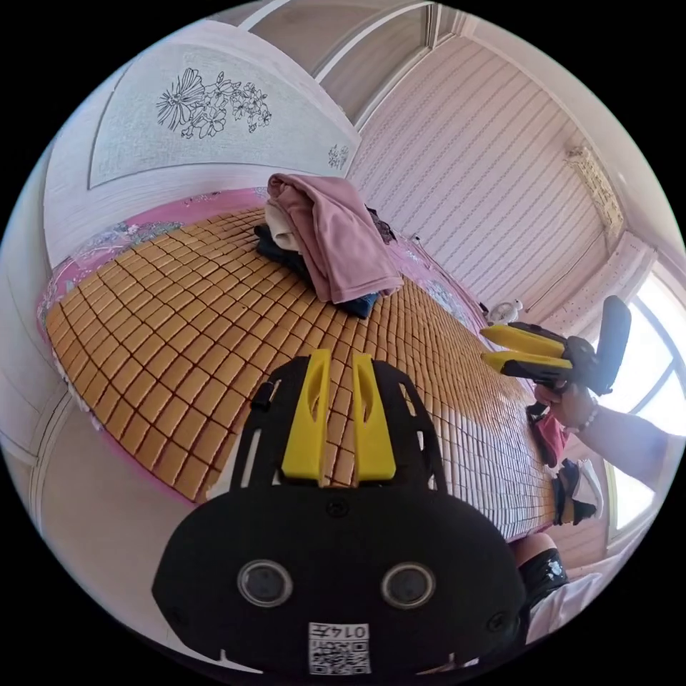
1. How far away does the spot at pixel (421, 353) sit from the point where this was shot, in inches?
16.1 in or so.
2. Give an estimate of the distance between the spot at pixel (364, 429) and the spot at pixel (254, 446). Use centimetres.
4.3 cm or so.
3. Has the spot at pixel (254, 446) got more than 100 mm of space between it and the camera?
No.
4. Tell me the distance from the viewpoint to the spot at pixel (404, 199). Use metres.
1.243 m, roughly.
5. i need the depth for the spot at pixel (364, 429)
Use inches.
Around 3.0 in.
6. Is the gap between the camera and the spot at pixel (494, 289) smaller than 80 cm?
No.
